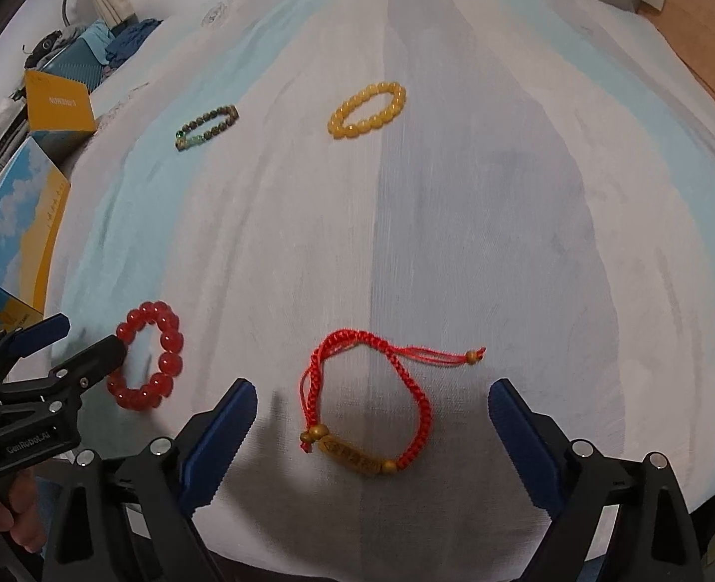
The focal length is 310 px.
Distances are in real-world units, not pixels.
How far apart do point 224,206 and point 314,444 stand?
0.533 feet

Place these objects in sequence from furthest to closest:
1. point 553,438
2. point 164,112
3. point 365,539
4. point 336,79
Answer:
point 164,112 > point 336,79 > point 365,539 > point 553,438

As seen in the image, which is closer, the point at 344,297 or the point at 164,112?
the point at 344,297

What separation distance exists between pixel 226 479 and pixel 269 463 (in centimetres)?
2.9

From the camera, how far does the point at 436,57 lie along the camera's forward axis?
10.31 inches

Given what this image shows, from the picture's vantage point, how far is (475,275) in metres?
0.153

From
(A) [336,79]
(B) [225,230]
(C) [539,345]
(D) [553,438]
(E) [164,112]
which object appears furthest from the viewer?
(E) [164,112]

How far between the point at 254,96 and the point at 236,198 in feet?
0.500

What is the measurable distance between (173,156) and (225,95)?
106mm

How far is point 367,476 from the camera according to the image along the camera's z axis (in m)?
0.122

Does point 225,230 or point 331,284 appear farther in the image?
point 225,230

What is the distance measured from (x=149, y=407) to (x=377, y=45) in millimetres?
427

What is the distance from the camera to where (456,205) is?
17.1 centimetres

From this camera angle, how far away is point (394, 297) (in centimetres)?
15.4

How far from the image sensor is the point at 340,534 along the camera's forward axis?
0.112 m

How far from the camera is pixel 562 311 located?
13.9 cm

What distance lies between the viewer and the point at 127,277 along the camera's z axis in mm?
187

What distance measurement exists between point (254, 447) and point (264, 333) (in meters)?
0.060

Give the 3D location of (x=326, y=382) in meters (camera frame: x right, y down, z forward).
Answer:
(-0.015, 0.043, 0.142)

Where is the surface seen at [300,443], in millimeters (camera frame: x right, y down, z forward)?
(-28, 72, 131)

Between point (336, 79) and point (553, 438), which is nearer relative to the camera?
point (553, 438)

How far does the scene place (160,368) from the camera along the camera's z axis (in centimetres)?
15.1

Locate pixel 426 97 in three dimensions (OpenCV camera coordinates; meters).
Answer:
(0.056, -0.166, 0.220)
